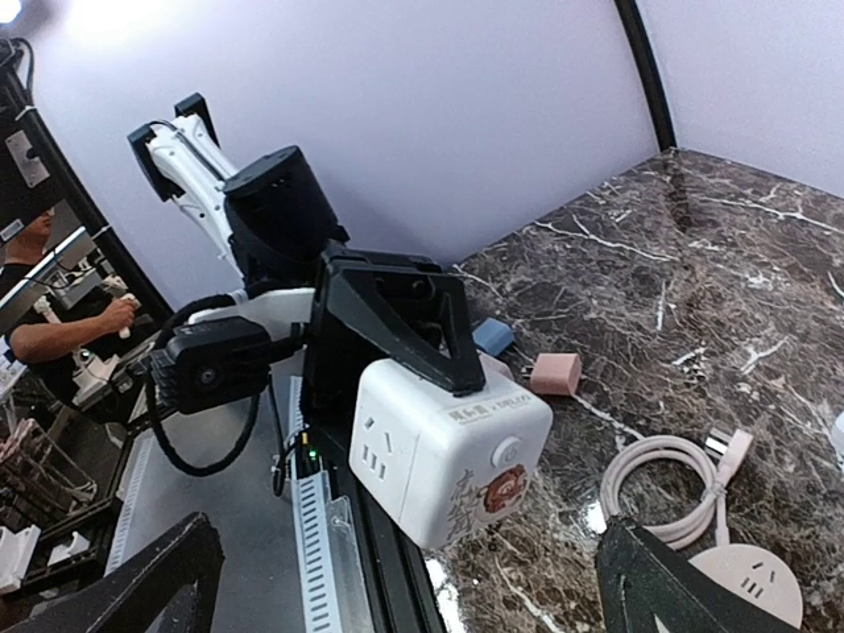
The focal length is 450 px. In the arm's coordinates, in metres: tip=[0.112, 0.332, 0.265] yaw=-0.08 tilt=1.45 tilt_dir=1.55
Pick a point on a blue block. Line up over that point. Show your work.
Blue block: pixel (495, 336)
Spot straight below the gripper: below the picture
Error right in the picture ~ -0.001 m
Error up in the picture ~ 0.375 m
Picture right, in the arm's axes = (cos(yaw), sin(yaw)) = (cos(-0.08), sin(-0.08)) = (0.997, -0.080)
Picture up, in the arm's axes = (-sin(yaw), cos(yaw)) = (0.080, 0.997)
Move = error right * picture right + error up * picture up = -0.001 * (0.997, -0.080) + 0.375 * (0.080, 0.997) = (0.029, 0.374) m
Target = tip + move = (0.112, 0.332) + (0.029, 0.374) = (0.141, 0.706) m
Distance to move = sqrt(0.029**2 + 0.374**2) = 0.375 m
Lined up already (within 0.02 m)? 0.375 >= 0.02, so no
